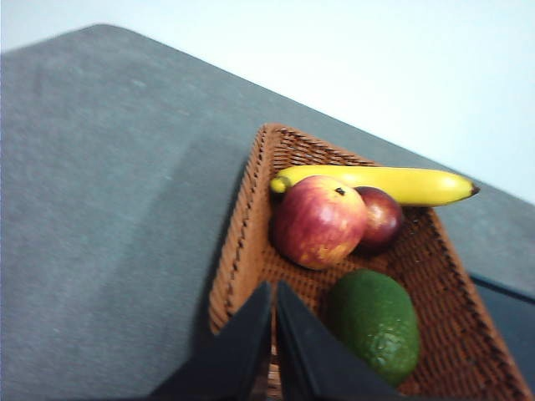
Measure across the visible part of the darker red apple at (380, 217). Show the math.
Physical size ≈ 5.0 cm
Endpoints: (380, 190), (382, 246)
Apparent size = √((382 − 380)² + (246 − 190)²) = 56 px
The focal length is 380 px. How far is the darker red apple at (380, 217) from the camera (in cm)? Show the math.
Depth = focal length × physical size / apparent size = 380 × 5.0 / 56 = 33.9 cm
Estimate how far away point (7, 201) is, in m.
0.255
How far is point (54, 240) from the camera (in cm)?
24.6
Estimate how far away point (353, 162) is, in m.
0.411
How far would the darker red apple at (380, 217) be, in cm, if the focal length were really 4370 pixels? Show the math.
Depth = focal length × physical size / apparent size = 4370 × 5.0 / 56 = 390.2 cm
